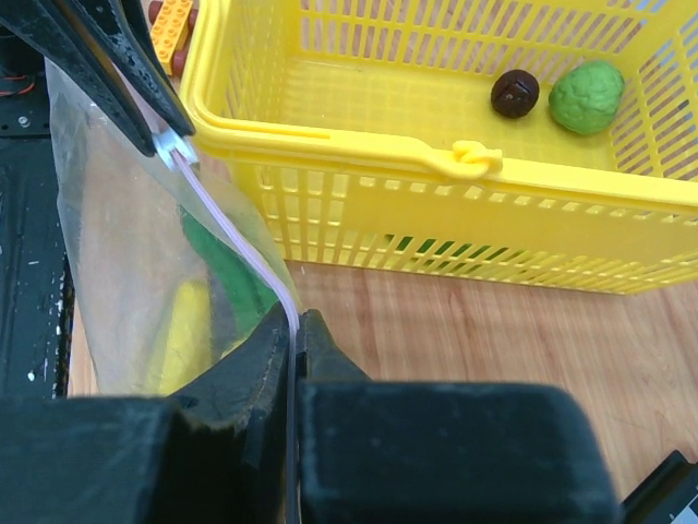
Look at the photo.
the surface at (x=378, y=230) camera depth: 35.2 centimetres
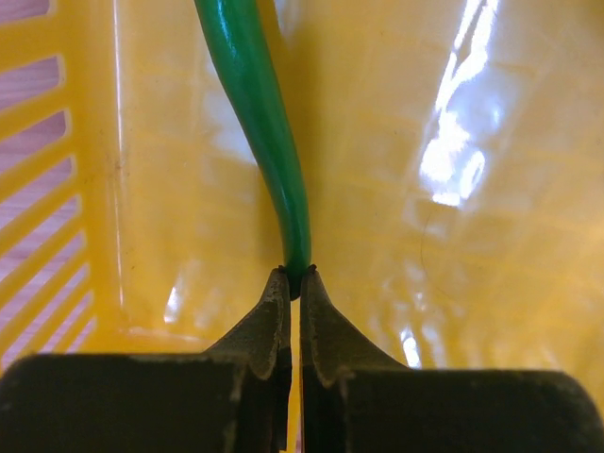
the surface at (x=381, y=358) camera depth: 7.8 centimetres
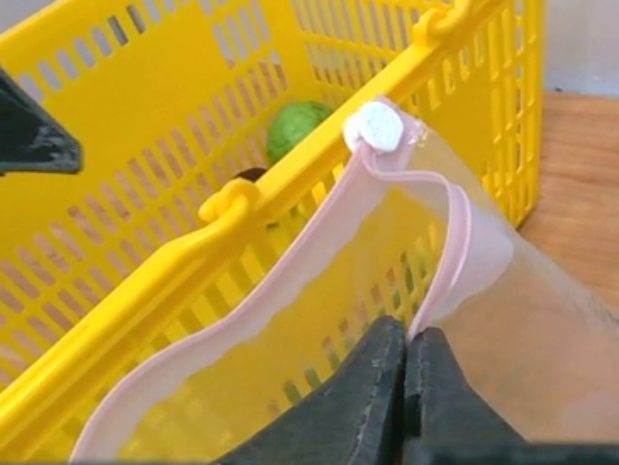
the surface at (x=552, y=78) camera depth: 71.3 centimetres
